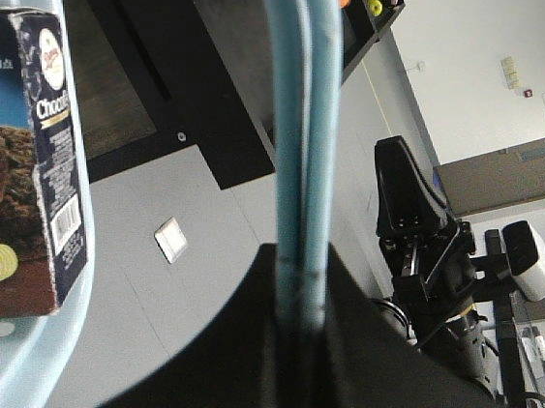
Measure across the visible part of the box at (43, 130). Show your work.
True size ≈ 12.3 cm
Opposite edges: (43, 12), (43, 314)
Size in the image = 314 - 12 = 302 px
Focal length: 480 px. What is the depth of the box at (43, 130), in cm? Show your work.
Distance from the camera = focal length × true size / size in the image = 480 × 12.3 / 302 = 19.5 cm
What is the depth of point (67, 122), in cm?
20.9
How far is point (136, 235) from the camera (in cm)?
137.1
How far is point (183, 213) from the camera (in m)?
1.584
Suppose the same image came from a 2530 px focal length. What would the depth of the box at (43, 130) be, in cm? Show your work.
Distance from the camera = focal length × true size / size in the image = 2530 × 12.3 / 302 = 103.0 cm
